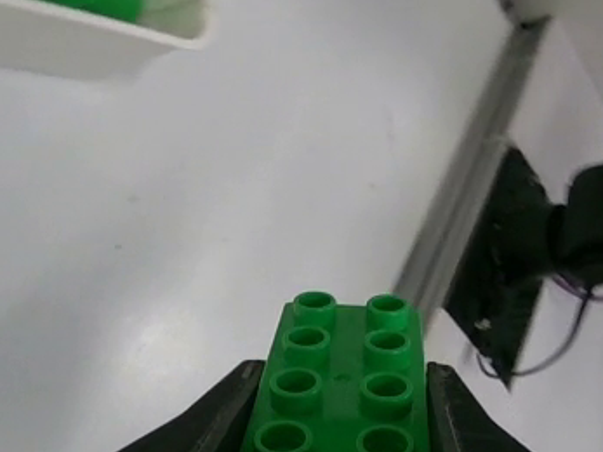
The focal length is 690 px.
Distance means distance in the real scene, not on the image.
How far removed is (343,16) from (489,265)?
9.28 inches

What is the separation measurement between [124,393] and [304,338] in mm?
249

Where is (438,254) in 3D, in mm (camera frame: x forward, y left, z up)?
(558, -114, -24)

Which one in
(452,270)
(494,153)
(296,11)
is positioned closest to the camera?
(296,11)

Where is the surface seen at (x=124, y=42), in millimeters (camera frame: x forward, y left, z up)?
(311, 75, 78)

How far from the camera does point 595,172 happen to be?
0.520 m

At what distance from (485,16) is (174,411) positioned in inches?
18.91

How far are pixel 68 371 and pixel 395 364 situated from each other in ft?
0.844

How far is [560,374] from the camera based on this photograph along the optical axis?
65.5 centimetres

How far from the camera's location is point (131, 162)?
1.270 feet

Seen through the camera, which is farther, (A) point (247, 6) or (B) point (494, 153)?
(B) point (494, 153)

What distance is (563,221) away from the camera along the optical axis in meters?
0.537

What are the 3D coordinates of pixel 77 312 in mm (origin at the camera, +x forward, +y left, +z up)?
(352, 113, -44)

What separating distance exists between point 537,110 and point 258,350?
1.368 ft

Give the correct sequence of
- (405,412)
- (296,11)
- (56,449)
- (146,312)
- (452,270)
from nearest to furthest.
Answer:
(405,412), (56,449), (146,312), (296,11), (452,270)

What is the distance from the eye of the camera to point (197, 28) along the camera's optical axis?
32.0cm

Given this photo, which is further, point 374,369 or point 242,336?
point 242,336

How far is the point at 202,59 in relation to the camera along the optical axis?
431 millimetres

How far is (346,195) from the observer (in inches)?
19.52

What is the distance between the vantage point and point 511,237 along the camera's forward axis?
0.576m

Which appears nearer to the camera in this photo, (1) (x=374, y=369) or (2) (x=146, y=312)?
(1) (x=374, y=369)

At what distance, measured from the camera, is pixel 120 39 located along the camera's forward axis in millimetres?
305
